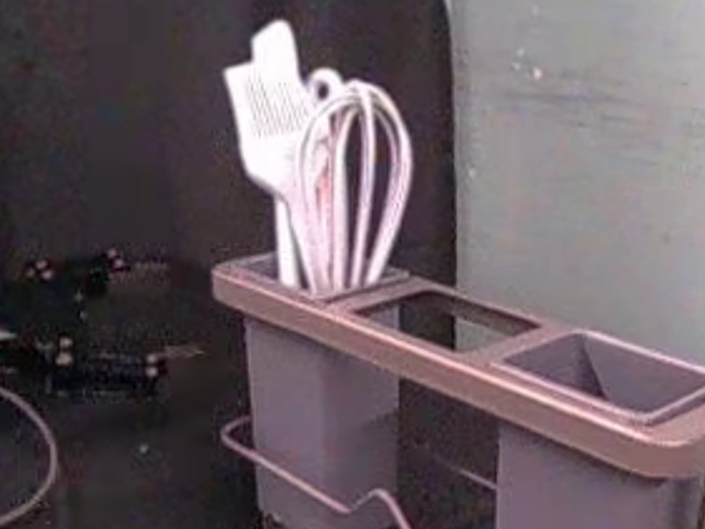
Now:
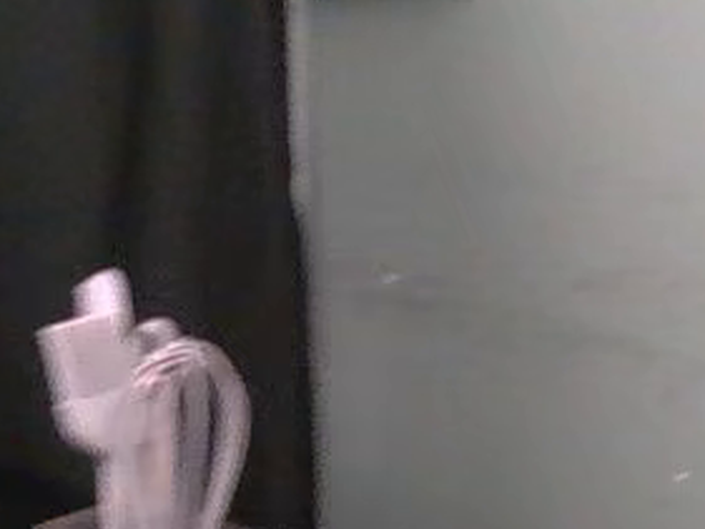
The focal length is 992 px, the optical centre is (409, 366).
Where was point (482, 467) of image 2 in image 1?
[622, 265]
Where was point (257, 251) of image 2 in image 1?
[402, 43]
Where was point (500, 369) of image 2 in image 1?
[646, 165]
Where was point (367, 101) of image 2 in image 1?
out of view
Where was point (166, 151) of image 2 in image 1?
out of view
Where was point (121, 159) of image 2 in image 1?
out of view
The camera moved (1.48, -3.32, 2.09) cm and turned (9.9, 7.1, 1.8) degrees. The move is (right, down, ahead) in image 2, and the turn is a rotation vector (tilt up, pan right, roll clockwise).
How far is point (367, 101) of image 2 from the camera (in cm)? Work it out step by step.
In image 1: out of view, so can't triangulate
Depth by eye ~ 96.5 cm
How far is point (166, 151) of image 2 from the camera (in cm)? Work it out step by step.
In image 1: out of view, so can't triangulate
Depth by eye ~ 95.9 cm
